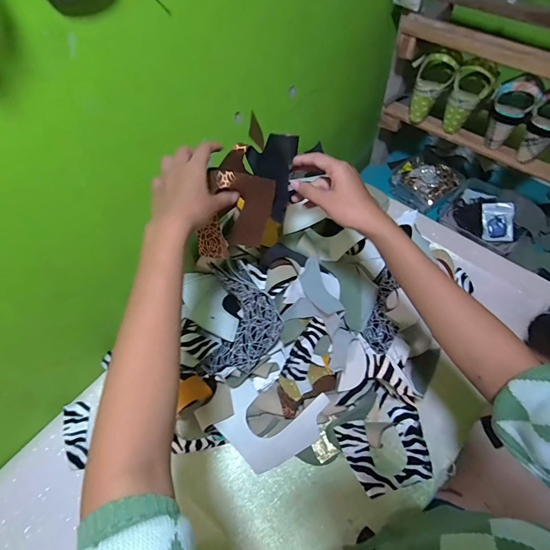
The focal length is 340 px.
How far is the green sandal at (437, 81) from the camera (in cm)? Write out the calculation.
Edges: (460, 56), (410, 121)
Actual span ≈ 19.3 cm
Apparent span = √((460 − 410)² + (121 − 56)²) = 82 px
Depth = focal length × actual span ÷ apparent span = 340 × 19.3 ÷ 82 = 80.0 cm
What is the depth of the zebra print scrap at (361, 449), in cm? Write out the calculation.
Edges: (340, 449), (420, 422)
Actual span ≈ 14.9 cm
Apparent span = √((420 − 340)² + (449 − 422)²) = 84 px
Depth = focal length × actual span ÷ apparent span = 340 × 14.9 ÷ 84 = 60.3 cm
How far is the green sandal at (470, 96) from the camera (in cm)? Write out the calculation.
Edges: (479, 58), (452, 134)
Actual span ≈ 18.4 cm
Apparent span = √((479 − 452)² + (134 − 58)²) = 81 px
Depth = focal length × actual span ÷ apparent span = 340 × 18.4 ÷ 81 = 77.2 cm
